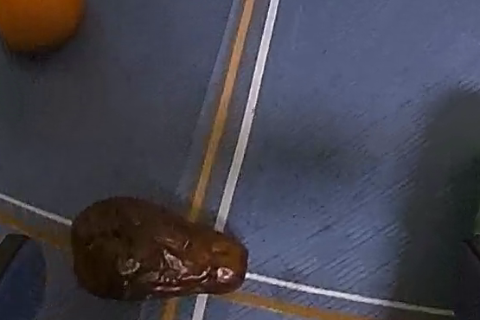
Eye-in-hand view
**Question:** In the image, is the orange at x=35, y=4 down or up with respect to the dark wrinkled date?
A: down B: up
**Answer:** B

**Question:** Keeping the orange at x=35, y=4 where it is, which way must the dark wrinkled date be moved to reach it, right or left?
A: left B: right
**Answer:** A

